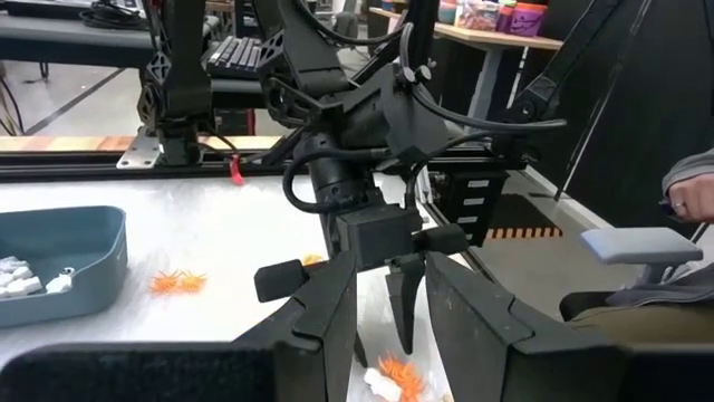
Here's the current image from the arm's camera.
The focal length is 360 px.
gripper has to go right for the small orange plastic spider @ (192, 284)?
Nope

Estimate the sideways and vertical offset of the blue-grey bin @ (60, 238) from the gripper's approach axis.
Go 31.6cm left and 10.1cm down.

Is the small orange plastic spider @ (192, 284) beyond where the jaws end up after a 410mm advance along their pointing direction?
Nope

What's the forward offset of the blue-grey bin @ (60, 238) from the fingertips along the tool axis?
The blue-grey bin @ (60, 238) is 23.3cm ahead.

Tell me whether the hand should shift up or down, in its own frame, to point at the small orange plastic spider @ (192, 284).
You'd move down.

